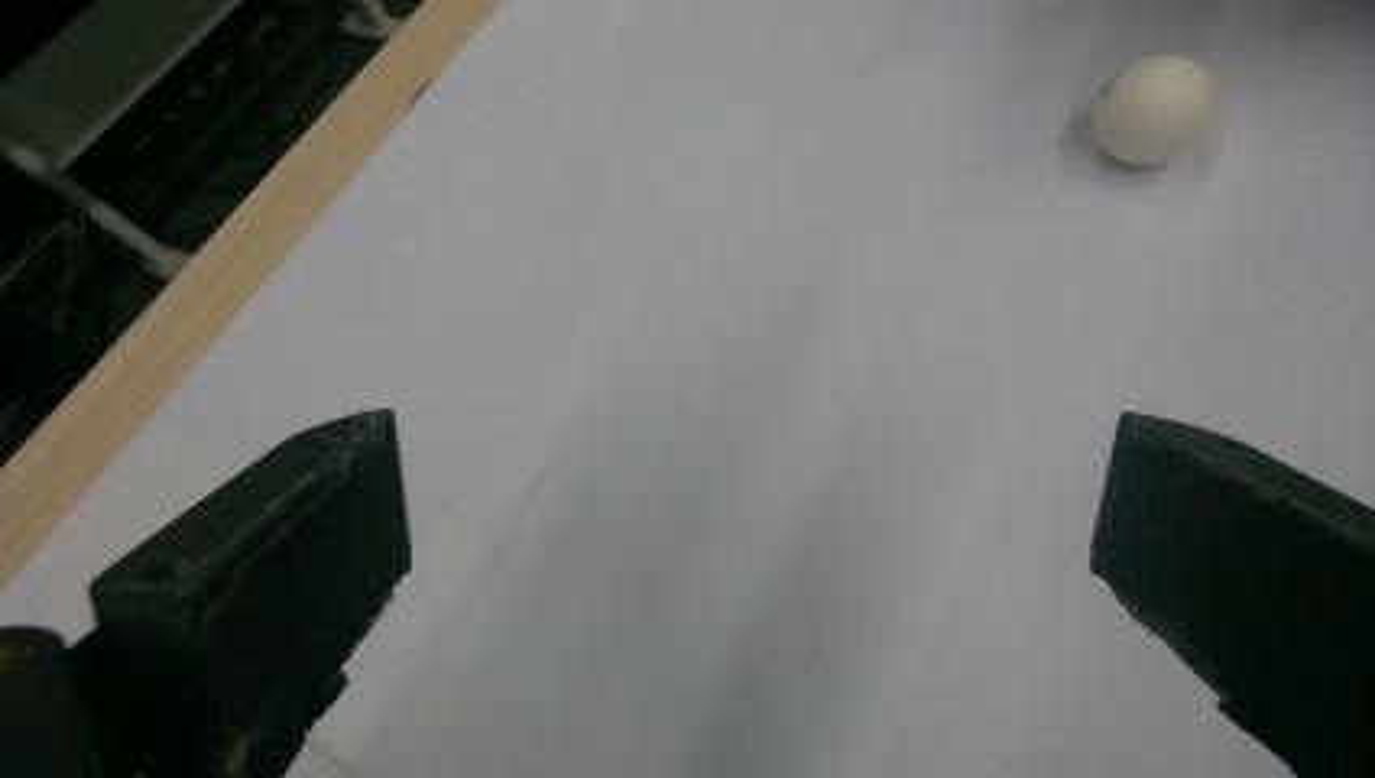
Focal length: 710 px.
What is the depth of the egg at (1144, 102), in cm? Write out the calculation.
Actual span ≈ 3.9 cm
Endpoints: (1118, 76), (1192, 149)
Span in pixels = √((1192 − 1118)² + (149 − 76)²) = 104 px
Distance = focal length × actual span / span in pixels = 710 × 3.9 / 104 = 26.6 cm
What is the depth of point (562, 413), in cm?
29.6
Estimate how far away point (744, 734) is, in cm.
22.5
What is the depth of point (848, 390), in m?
0.271
